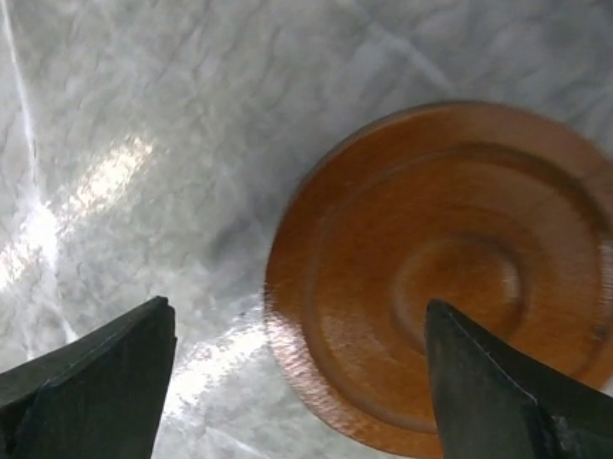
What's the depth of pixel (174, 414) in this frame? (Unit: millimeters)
184 millimeters
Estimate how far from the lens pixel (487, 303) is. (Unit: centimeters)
16.4 centimeters
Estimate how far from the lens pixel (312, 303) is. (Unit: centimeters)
16.4 centimeters
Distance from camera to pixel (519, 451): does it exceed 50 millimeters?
yes
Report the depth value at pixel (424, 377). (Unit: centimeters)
17.0 centimeters
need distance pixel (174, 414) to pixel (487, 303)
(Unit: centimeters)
10.7 centimeters
